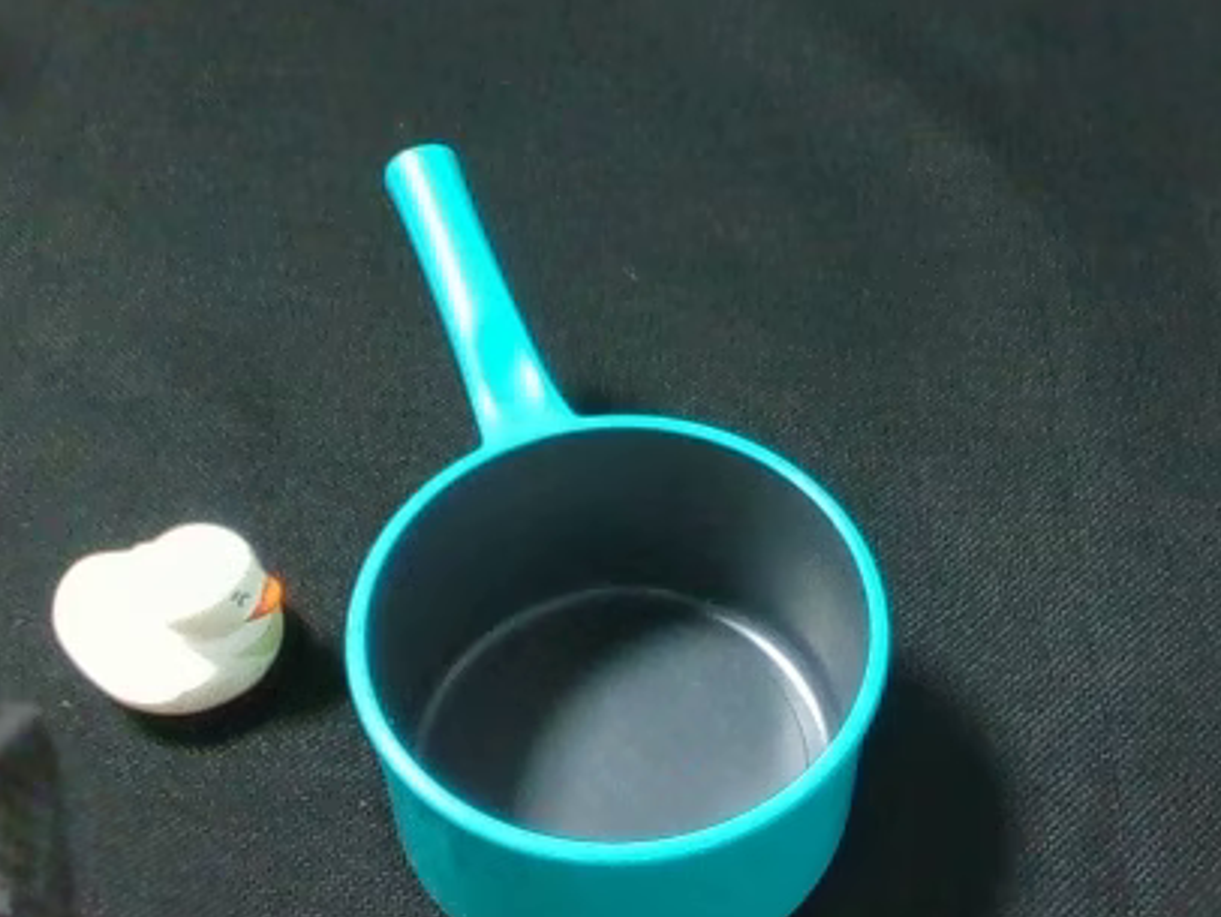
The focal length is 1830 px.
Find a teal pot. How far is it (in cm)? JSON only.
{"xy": [621, 873], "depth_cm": 34.0}
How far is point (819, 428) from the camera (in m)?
0.495
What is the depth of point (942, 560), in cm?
46.5
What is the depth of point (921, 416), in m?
0.500
